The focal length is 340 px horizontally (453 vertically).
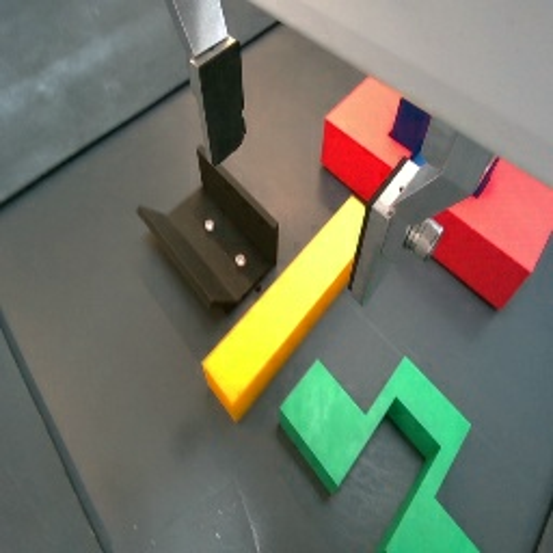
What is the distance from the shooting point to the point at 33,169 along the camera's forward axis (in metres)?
0.402

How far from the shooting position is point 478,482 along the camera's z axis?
26.7cm

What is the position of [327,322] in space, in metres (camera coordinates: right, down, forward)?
(0.055, 0.034, 0.328)

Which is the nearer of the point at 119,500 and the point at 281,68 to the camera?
the point at 119,500

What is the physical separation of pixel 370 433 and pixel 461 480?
0.086 metres

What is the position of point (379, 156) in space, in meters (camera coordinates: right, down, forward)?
(0.113, -0.094, 0.350)

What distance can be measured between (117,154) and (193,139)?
9.7cm

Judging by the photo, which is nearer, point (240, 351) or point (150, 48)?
point (240, 351)

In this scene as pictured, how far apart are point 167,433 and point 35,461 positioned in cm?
9.7

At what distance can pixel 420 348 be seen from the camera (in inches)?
12.46

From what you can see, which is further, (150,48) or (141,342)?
(150,48)

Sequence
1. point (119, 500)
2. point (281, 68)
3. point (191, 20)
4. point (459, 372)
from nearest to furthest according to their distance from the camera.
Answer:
point (191, 20), point (119, 500), point (459, 372), point (281, 68)

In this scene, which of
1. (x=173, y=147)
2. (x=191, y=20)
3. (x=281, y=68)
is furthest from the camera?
(x=281, y=68)

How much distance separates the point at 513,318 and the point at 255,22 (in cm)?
48.2

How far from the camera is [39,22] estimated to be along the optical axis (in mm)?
401

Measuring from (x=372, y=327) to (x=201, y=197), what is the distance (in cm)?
21.6

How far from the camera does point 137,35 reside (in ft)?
1.496

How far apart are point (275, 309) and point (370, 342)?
0.321ft

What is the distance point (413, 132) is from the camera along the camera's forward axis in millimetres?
344

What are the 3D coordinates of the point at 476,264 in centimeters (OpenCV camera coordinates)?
(19.9, -0.8, 32.4)

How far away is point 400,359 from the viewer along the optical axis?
312mm

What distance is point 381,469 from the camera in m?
0.271

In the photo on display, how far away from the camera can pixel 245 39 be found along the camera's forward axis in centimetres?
53.8
